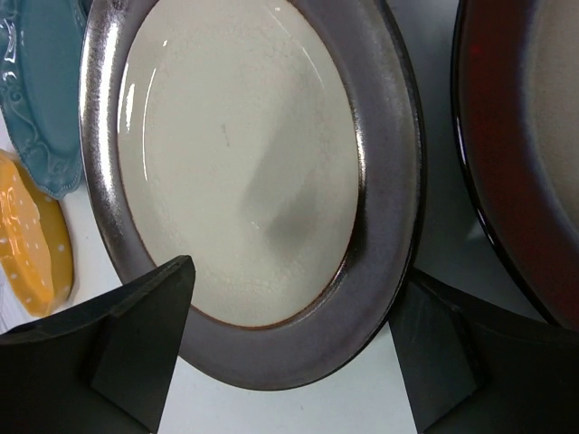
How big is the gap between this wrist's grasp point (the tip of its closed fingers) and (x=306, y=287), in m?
0.02

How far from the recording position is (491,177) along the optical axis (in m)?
0.10

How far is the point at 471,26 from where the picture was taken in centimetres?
9.8

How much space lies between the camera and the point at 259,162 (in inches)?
6.79

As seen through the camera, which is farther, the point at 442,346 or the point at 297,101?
the point at 297,101

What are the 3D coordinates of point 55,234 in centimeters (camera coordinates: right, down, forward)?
(-23.0, 1.9, 35.1)

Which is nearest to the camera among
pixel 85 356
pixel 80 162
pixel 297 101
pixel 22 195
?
pixel 85 356

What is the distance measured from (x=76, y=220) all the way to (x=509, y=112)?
0.36 m

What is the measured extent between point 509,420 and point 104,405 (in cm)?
8.5

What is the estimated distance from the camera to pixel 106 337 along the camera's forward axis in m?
0.08

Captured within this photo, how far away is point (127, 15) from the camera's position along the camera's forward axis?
197 mm

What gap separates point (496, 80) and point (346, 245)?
7.8 centimetres

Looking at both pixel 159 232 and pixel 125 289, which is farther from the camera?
pixel 159 232

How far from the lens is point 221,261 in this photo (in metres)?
0.20

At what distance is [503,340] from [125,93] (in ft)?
0.76

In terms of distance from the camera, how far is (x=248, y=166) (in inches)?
6.96

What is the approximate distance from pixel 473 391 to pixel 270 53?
0.14 meters

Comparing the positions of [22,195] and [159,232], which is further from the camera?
[22,195]

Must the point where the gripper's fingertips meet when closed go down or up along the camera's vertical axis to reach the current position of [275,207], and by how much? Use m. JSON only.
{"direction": "up", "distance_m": 0.025}

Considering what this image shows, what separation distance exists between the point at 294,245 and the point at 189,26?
0.403 ft

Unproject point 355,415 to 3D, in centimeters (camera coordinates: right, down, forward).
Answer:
(3.4, 10.0, 17.6)

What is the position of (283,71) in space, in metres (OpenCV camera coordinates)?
(-0.001, -0.061, 0.152)

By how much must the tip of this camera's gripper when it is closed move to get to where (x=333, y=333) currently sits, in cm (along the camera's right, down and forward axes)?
(1.9, 2.6, -0.7)

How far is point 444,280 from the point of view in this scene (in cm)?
13.5

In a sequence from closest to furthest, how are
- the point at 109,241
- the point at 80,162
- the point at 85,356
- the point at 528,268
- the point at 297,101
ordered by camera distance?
the point at 85,356 < the point at 528,268 < the point at 297,101 < the point at 109,241 < the point at 80,162

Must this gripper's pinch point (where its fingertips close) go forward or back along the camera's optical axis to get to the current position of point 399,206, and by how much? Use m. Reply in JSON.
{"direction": "back", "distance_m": 0.037}

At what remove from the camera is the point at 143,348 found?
100 mm
